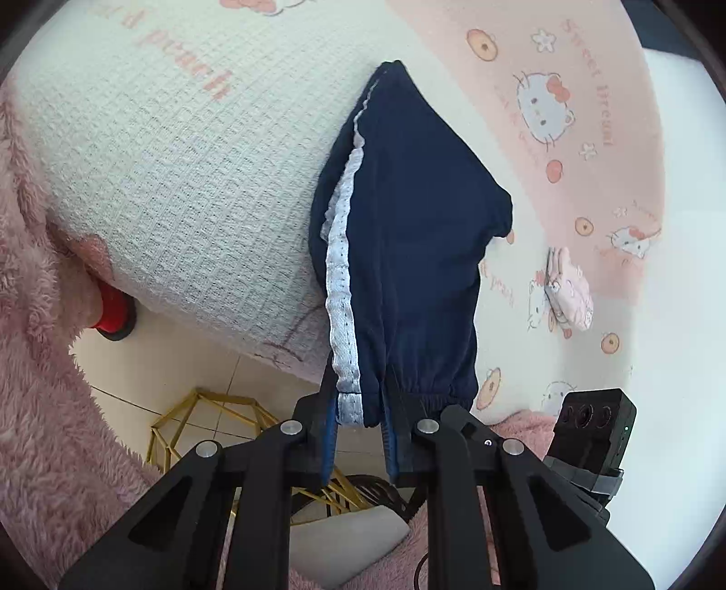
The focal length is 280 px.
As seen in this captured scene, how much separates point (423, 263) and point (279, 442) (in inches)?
7.08

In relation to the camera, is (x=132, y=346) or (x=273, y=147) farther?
(x=132, y=346)

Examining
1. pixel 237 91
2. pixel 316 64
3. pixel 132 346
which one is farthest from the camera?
pixel 132 346

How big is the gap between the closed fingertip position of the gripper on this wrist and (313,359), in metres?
0.05

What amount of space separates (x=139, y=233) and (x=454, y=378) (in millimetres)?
251

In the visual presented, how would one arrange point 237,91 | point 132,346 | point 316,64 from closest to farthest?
point 237,91
point 316,64
point 132,346

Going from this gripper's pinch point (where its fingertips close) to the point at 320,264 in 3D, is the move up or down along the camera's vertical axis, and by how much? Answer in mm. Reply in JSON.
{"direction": "up", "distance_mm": 56}

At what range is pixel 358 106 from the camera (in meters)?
0.18

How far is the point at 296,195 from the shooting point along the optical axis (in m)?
0.16

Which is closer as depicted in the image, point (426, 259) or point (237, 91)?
point (237, 91)

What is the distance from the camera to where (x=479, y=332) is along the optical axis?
0.959ft

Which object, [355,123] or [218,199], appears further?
[355,123]

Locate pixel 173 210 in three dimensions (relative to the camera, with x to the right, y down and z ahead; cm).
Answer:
(-9.4, -4.6, 11.3)

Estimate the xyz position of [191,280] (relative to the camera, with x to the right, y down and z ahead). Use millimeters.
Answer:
(-85, -11, 124)

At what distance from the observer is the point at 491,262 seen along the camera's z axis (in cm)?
30.9

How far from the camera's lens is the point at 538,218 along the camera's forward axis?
44.8 cm

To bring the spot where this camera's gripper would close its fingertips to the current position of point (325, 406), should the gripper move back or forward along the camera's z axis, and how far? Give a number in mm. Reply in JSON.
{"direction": "back", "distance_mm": 45}

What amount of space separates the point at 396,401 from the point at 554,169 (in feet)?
2.25

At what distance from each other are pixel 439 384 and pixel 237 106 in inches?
9.76

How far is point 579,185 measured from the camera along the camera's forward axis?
49.3cm

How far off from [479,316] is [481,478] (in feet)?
0.83

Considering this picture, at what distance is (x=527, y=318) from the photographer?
398 mm

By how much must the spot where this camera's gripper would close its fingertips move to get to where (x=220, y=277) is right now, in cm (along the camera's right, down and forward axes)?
(-7.2, -4.8, 0.2)

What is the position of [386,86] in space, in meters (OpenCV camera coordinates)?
(0.023, -0.181, 0.184)

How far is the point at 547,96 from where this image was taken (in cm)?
34.7

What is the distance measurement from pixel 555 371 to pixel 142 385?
3.283ft

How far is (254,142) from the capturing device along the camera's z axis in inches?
5.34
